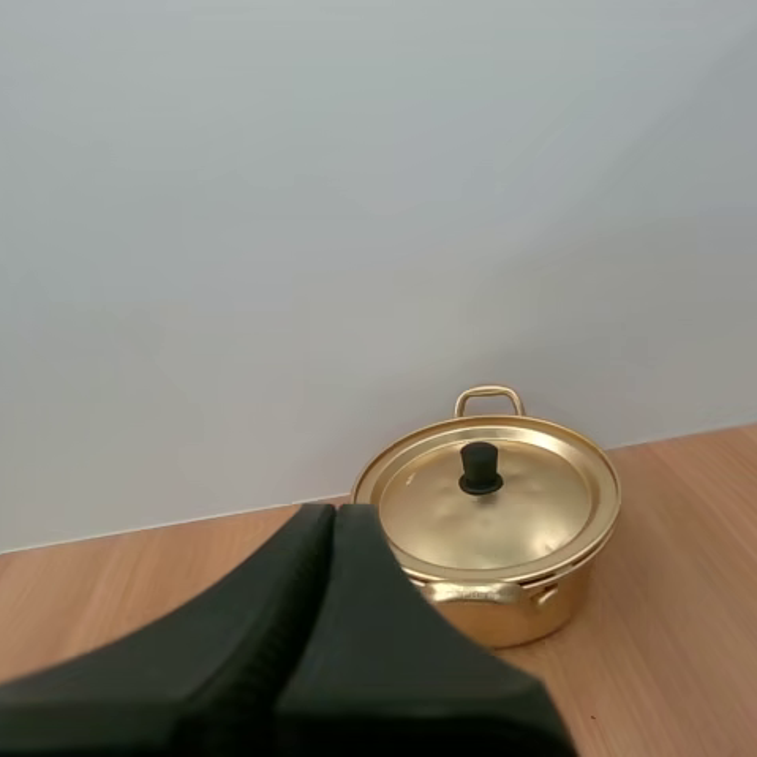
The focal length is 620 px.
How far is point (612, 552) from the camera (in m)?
0.425
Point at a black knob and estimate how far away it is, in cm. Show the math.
Position in the image: (479, 479)
Edges: (481, 443), (481, 493)
Apparent size = 493 - 443 = 50 px
Real size: about 3.2 cm
Depth = focal length * real size / apparent size = 620 * 3.2 / 50 = 39.7 cm
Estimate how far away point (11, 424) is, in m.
0.468
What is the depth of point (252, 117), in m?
0.391
